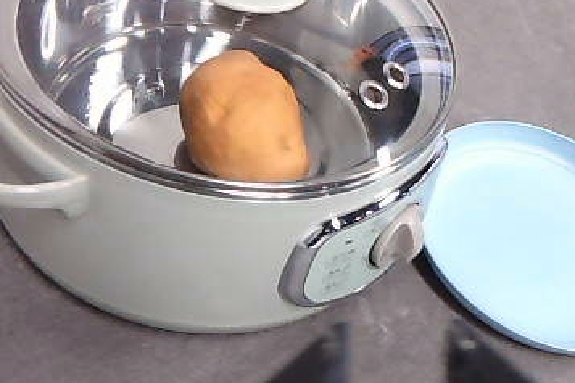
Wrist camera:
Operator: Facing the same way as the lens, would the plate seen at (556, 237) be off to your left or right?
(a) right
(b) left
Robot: a
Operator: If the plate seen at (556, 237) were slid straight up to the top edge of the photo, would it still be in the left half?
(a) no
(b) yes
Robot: a
